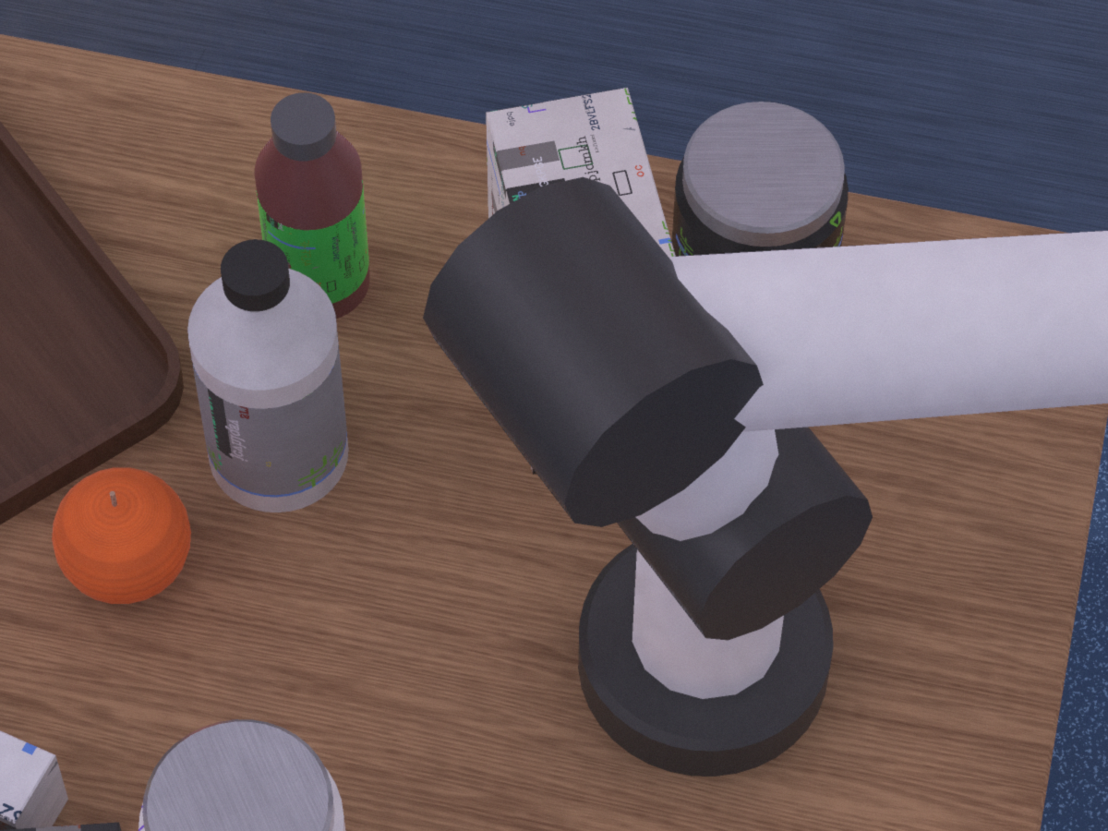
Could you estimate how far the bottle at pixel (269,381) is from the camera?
1.5 metres
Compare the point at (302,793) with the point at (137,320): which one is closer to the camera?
the point at (302,793)
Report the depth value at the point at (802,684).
1.5 metres
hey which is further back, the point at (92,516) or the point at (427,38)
the point at (427,38)
